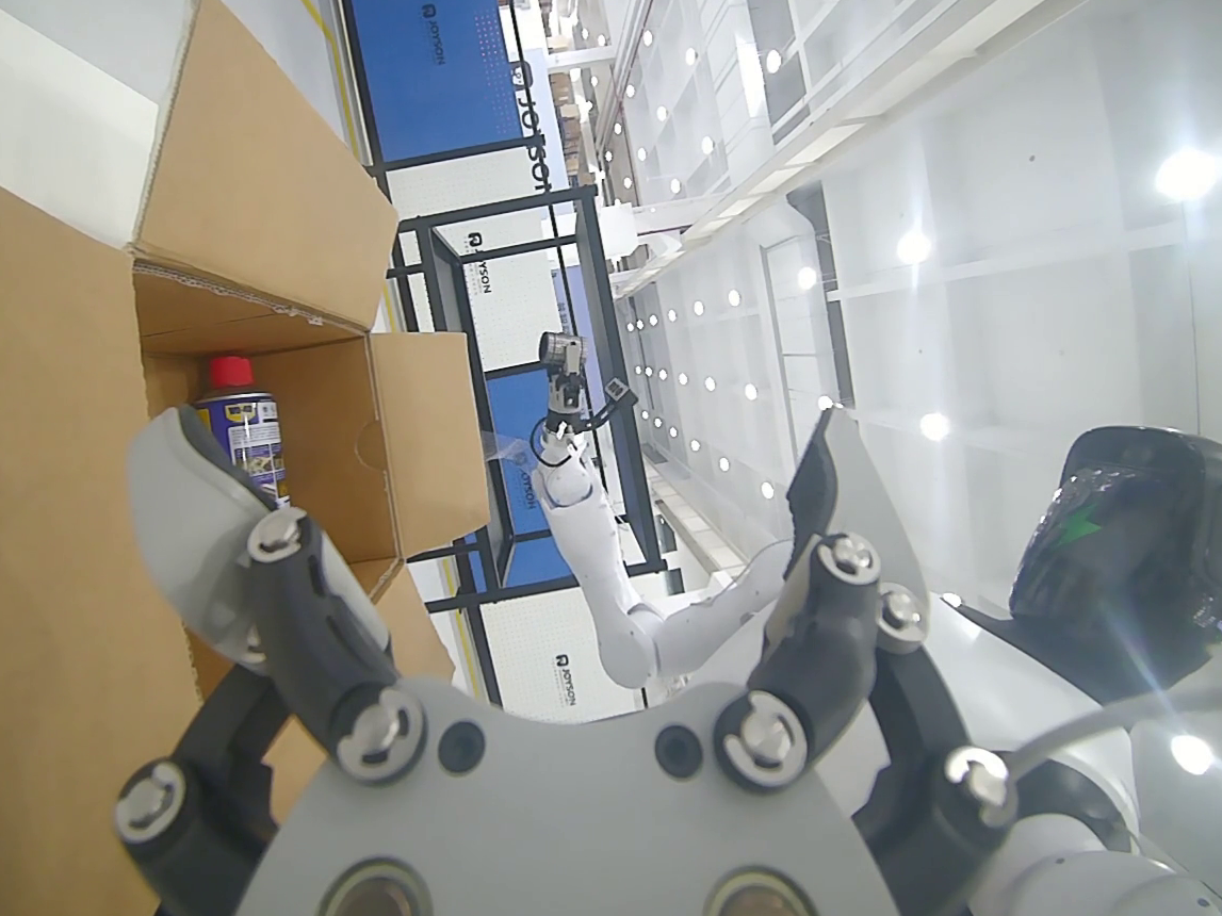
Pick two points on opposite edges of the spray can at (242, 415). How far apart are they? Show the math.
Physical size ≈ 12.6 cm
Edges: (209, 364), (286, 484)
Apparent size = √((286 − 209)² + (484 − 364)²) = 143 px
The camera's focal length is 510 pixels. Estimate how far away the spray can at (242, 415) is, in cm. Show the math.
Depth = focal length × physical size / apparent size = 510 × 12.6 / 143 = 44.9 cm
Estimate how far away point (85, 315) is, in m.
0.167
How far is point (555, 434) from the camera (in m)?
0.827
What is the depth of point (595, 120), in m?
5.718
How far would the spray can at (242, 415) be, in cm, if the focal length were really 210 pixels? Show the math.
Depth = focal length × physical size / apparent size = 210 × 12.6 / 143 = 18.5 cm
